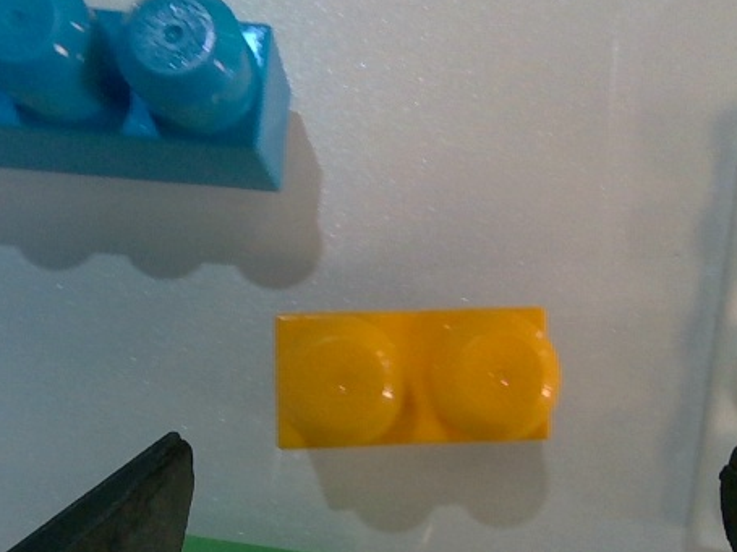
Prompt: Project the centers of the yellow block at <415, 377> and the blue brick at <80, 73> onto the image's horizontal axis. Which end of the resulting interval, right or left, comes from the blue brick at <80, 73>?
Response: Left

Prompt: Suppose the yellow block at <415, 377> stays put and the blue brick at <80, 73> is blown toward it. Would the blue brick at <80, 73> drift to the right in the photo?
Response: Yes

